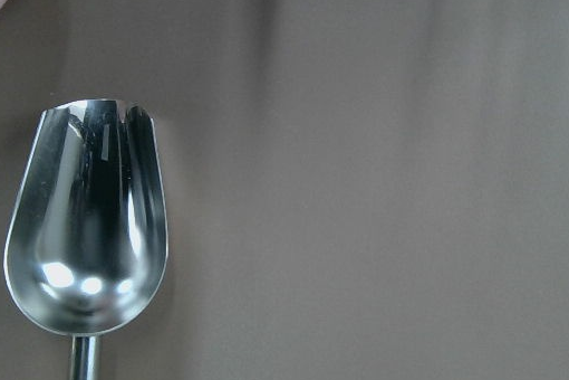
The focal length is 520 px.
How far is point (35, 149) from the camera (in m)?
0.315
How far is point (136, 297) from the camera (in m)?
0.316
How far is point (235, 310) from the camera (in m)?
0.348
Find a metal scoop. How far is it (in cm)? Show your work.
Location: (86, 243)
Edges: (4, 257), (153, 294)
Size in the image = sqrt((153 - 4)**2 + (294 - 257)**2) = 154 px
Actual size ~ 8.9 cm
Depth = focal length * actual size / size in the image = 520 * 8.9 / 154 = 30.1 cm
